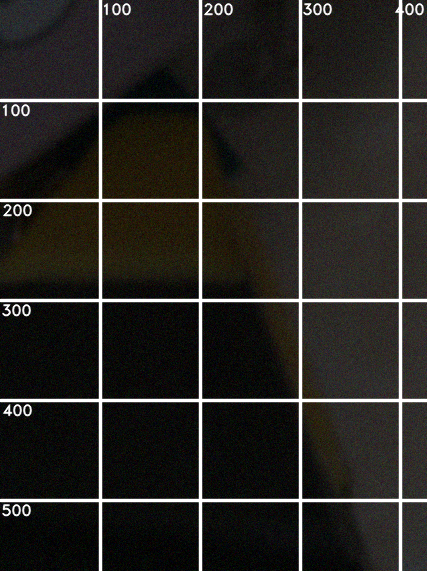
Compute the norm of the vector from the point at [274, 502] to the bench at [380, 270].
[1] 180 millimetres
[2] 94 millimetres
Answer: [2] 94 millimetres
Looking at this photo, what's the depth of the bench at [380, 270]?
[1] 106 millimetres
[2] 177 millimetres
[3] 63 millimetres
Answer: [2] 177 millimetres
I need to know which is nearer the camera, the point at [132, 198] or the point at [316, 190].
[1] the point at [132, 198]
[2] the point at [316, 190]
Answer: [1] the point at [132, 198]
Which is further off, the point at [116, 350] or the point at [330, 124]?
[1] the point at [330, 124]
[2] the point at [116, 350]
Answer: [1] the point at [330, 124]
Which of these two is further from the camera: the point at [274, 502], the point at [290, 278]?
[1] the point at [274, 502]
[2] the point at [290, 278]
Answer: [2] the point at [290, 278]
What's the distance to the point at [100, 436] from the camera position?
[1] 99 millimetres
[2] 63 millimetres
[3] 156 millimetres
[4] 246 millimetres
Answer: [1] 99 millimetres
